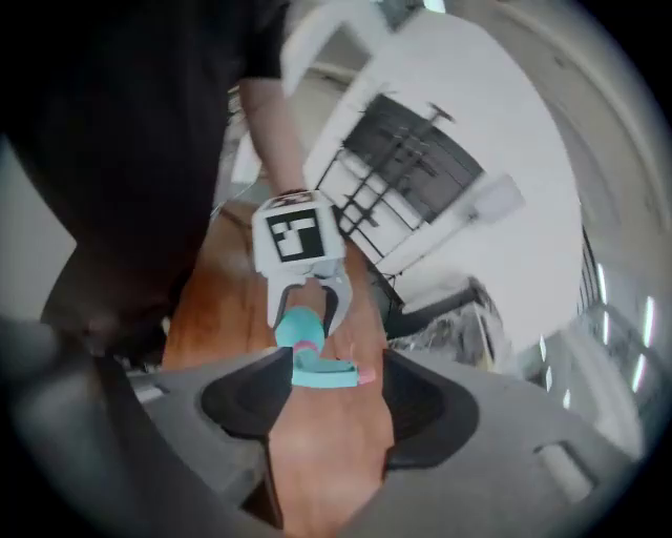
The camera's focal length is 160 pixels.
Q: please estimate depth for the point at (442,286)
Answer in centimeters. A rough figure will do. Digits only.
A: 147
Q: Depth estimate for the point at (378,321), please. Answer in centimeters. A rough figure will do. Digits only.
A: 54
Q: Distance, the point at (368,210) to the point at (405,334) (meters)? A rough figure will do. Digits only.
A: 1.16
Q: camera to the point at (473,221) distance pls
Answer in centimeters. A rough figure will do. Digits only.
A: 110
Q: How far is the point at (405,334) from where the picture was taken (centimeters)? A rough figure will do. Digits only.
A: 124
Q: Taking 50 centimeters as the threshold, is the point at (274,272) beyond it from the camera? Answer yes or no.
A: No.
